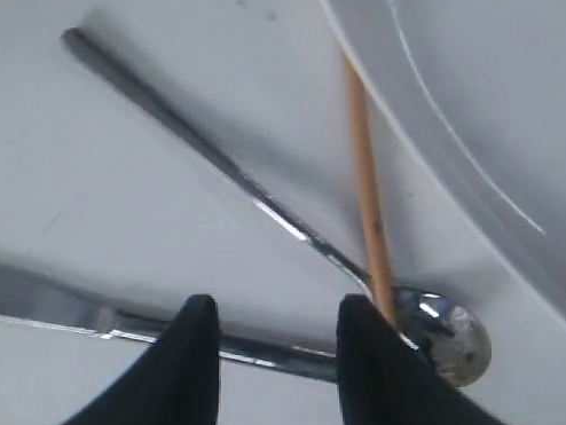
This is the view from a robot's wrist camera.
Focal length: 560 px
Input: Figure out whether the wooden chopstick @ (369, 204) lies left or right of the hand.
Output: right
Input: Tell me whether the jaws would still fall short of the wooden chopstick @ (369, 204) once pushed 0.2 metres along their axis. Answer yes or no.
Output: no
